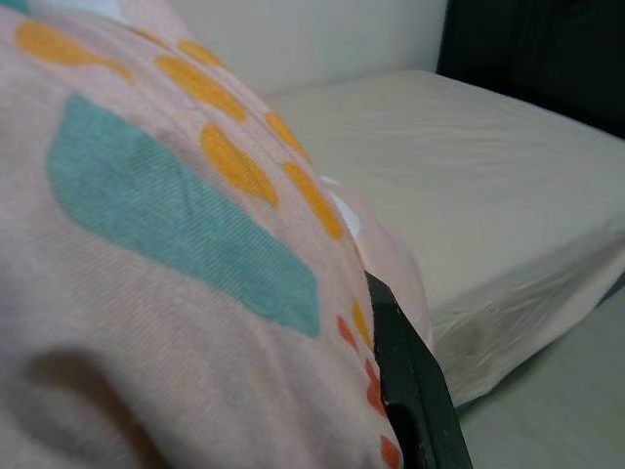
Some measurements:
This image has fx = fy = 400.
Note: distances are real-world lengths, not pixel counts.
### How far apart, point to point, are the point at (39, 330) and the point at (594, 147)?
Around 100.9 cm.

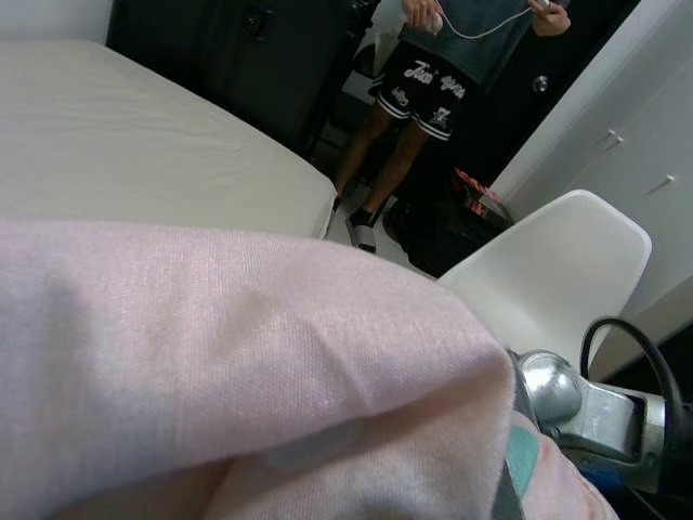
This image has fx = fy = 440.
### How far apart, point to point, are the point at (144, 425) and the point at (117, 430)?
Around 0.5 cm.

